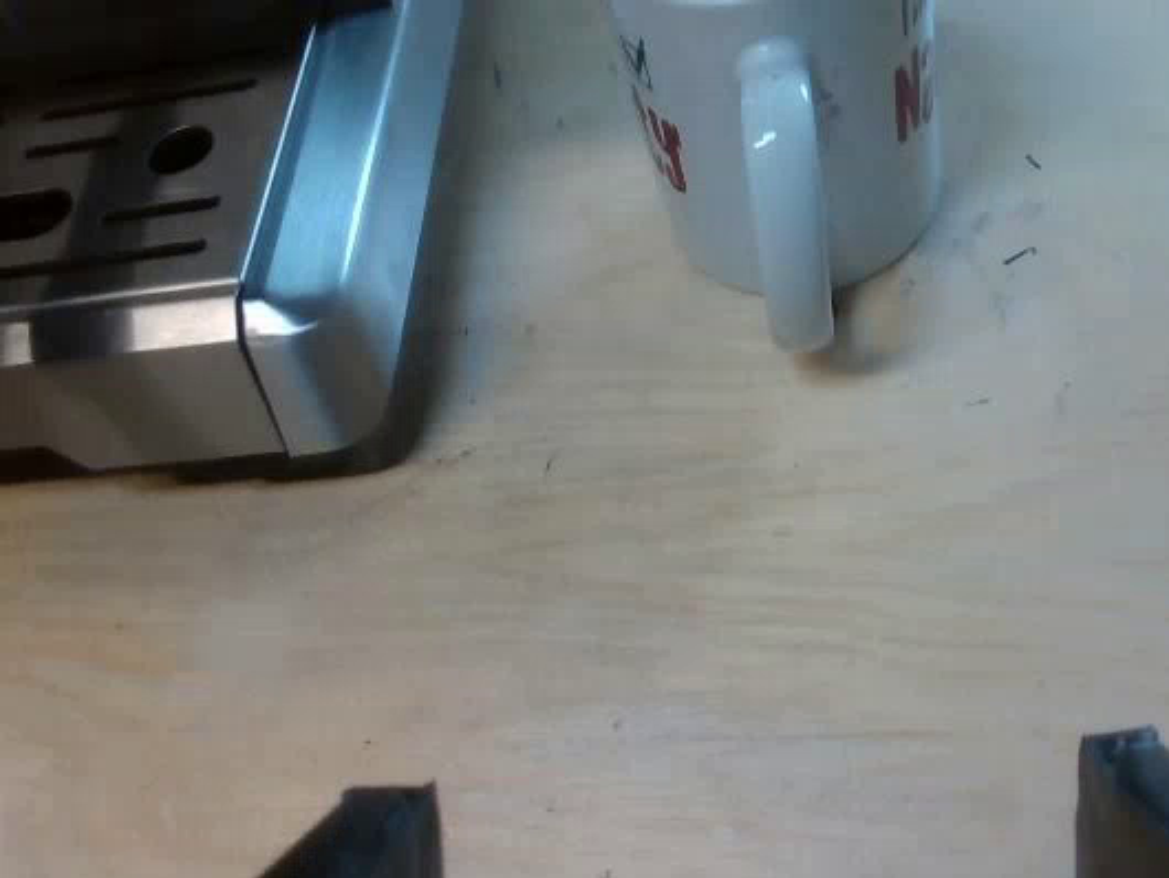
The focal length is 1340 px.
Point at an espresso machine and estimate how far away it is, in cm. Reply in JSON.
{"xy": [217, 164], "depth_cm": 36.0}
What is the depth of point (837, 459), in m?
0.346
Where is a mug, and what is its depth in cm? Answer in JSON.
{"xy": [786, 111], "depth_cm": 30.1}
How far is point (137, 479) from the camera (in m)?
0.382
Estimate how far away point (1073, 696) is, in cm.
29.9
